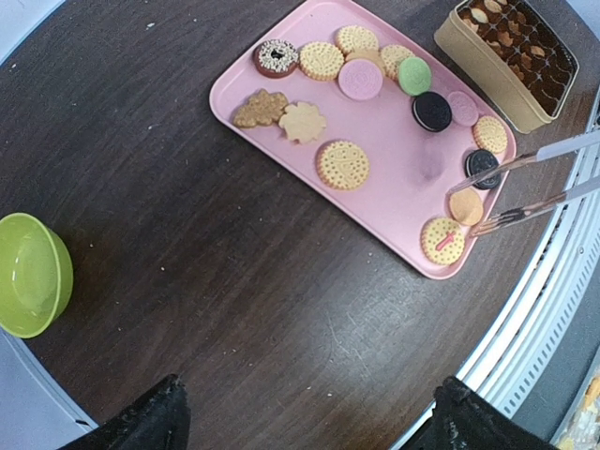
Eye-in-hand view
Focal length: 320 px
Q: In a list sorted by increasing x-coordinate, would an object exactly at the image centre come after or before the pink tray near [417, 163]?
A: Before.
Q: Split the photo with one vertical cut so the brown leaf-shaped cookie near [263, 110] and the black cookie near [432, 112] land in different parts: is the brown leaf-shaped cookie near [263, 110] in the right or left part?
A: Left.
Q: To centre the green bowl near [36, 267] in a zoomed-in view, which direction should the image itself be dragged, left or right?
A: Right.
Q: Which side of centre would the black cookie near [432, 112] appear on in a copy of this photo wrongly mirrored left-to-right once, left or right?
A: Left.
